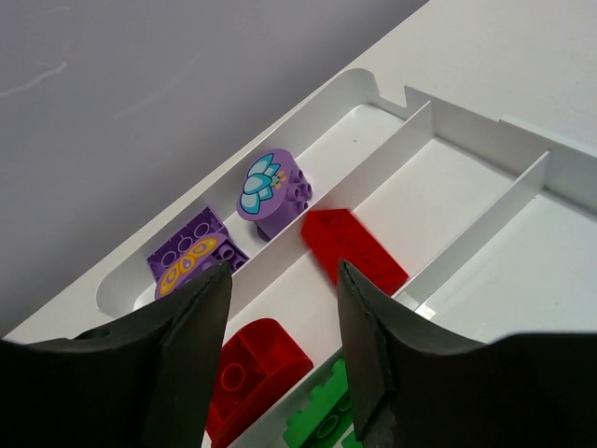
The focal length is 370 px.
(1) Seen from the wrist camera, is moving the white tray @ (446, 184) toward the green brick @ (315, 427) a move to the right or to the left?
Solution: left
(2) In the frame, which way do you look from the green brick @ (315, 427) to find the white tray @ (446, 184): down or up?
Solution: up
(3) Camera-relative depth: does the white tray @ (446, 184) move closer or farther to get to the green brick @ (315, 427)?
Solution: closer
